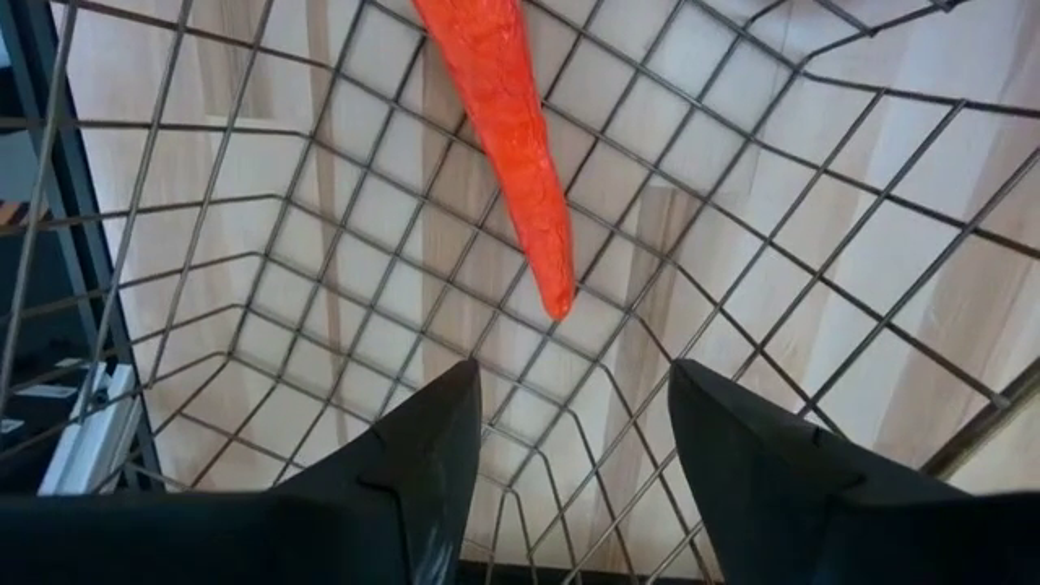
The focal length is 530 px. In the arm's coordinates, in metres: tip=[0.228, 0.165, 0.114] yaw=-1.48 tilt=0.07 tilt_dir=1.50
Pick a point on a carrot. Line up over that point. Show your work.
Carrot: at (478, 31)
Where the gripper would land: (567, 257)
Error right in the image ~ -0.029 m
Error up in the image ~ 0.075 m
Image right, in the arm's axes = (cos(yaw), sin(yaw)) = (cos(-1.48), sin(-1.48)) = (0.091, -0.996)
Image up, in the arm's axes = (-sin(yaw), cos(yaw)) = (0.996, 0.091)
Move = error right * image right + error up * image up = -0.029 * (0.091, -0.996) + 0.075 * (0.996, 0.091) = (0.072, 0.036) m
Goal = tip + move = (0.228, 0.165) + (0.072, 0.036) = (0.300, 0.201) m
Distance to move = sqrt(0.072**2 + 0.036**2) = 0.080 m
Already lined up (within 0.02 m)? 0.080 >= 0.02, so no
